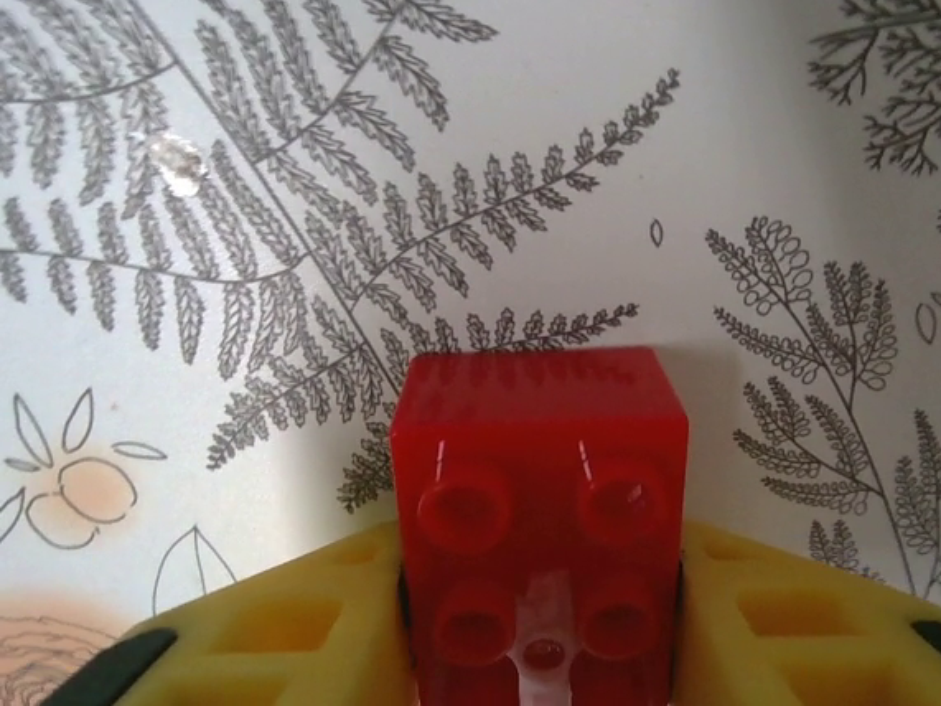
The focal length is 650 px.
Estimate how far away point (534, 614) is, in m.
0.08
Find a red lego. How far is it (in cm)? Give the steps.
Pixel: (539, 459)
Edges: (401, 527), (679, 527)
Size in the image = 679 - 401 = 278 px
Actual size ≈ 3.2 cm
Distance from the camera = focal length · actual size / size in the image = 650 · 3.2 / 278 = 7.5 cm
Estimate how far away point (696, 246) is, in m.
0.08
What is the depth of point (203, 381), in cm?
8.3
